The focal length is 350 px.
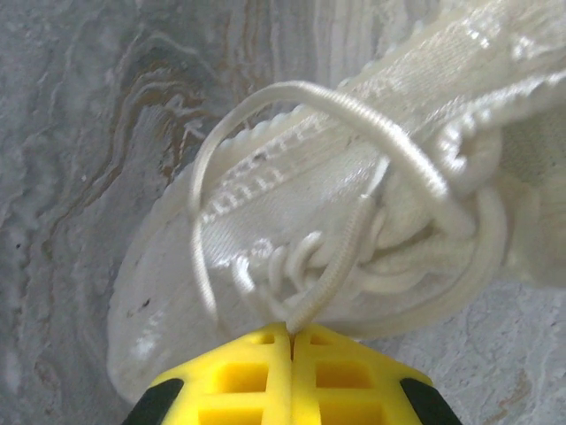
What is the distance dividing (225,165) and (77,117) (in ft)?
0.282

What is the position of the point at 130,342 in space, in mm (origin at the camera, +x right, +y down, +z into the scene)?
(-67, 55, 148)

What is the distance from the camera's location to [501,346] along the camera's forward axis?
0.145 meters

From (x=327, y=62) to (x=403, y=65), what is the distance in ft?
0.133

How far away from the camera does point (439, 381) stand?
0.156m

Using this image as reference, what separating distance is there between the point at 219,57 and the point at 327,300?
0.102m

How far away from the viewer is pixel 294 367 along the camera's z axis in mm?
67

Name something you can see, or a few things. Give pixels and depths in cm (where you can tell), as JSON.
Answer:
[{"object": "lace", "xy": [339, 261]}, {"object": "sneaker", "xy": [265, 195], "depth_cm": 11.4}]

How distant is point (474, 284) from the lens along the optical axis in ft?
0.233

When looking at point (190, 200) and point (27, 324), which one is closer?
point (190, 200)

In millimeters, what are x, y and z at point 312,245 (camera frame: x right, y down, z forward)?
(7, 9, 92)

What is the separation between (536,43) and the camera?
0.068 m

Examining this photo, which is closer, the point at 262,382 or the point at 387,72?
the point at 262,382

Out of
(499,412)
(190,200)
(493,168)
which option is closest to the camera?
(493,168)

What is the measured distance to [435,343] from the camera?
151 millimetres

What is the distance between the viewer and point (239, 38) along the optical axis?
130mm

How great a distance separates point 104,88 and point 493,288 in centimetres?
18.2

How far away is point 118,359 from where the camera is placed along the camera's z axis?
149mm
